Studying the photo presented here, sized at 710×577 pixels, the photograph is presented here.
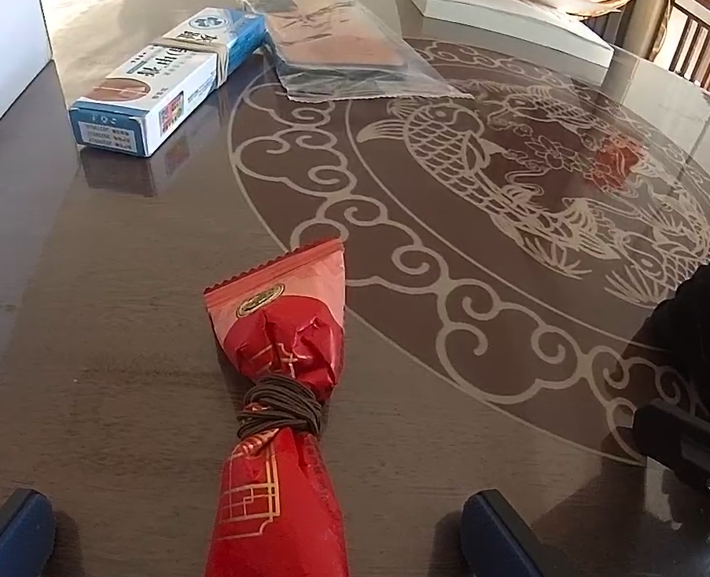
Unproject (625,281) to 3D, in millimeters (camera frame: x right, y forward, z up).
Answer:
(127, 202, 8)

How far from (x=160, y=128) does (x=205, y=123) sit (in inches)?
1.20

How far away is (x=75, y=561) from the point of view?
0.301ft

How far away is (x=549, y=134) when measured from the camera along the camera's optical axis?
28.1cm

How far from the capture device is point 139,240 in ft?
0.546

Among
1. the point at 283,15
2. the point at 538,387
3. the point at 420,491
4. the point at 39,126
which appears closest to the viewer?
the point at 420,491

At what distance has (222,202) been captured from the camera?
186 mm

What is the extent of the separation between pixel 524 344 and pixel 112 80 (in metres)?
0.213

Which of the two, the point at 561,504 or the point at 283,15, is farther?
the point at 283,15

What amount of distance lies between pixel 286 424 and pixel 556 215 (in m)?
0.177

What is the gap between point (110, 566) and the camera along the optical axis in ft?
0.307

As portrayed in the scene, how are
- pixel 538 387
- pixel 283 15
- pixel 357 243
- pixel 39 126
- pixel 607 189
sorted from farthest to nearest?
pixel 283 15 → pixel 607 189 → pixel 39 126 → pixel 357 243 → pixel 538 387

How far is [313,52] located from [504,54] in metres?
0.199

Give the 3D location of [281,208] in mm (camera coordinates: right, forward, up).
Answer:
(-28, 188, 32)

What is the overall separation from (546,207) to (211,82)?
181 mm

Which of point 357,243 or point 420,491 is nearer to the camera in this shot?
point 420,491

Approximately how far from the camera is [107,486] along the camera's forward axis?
107 millimetres

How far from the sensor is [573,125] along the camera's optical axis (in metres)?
0.301

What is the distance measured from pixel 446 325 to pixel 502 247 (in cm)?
5.4

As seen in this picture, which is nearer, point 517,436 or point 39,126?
point 517,436

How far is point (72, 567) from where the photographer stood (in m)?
0.091

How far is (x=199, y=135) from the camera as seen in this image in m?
0.217

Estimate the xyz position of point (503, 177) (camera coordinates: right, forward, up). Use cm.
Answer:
(7.6, 23.3, 5.7)
